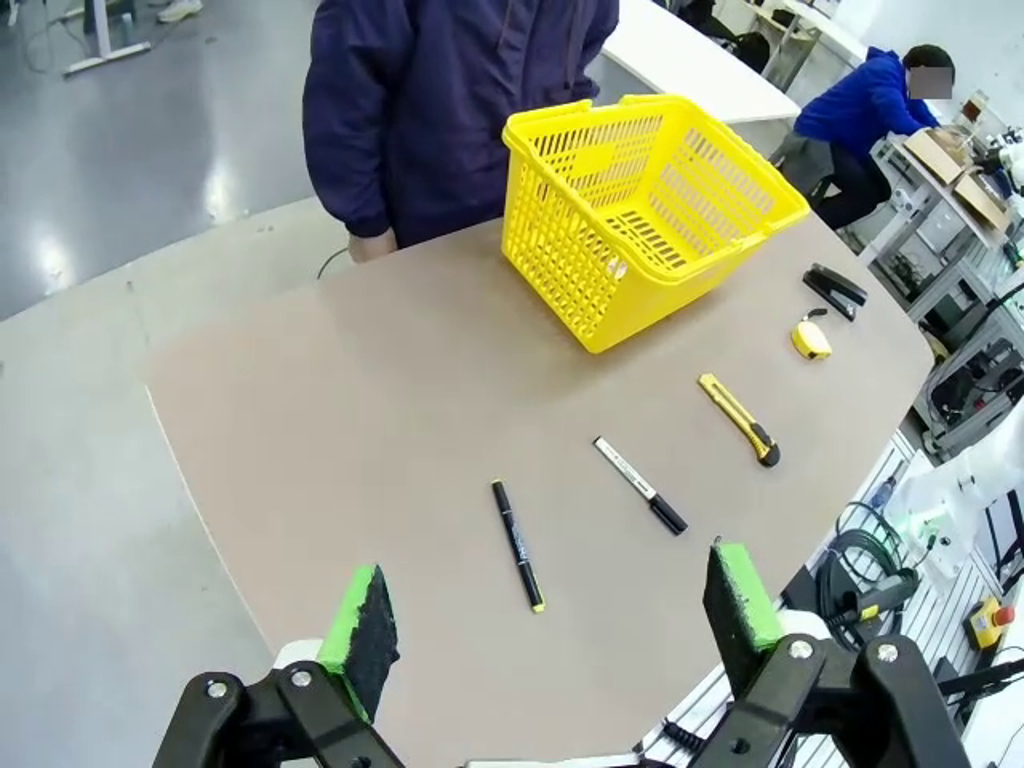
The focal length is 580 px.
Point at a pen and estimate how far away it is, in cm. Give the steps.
Position in the image: (656, 503)
Opposite edges: (596, 438), (682, 531)
Apparent size = sqrt((682 - 596)^2 + (531 - 438)^2) = 127 px
Real size ≈ 13.7 cm
Distance from the camera = focal length * real size / apparent size = 580 * 13.7 / 127 = 62.6 cm
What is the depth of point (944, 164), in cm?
163.5
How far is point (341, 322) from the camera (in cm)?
61.5
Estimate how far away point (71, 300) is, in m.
1.444
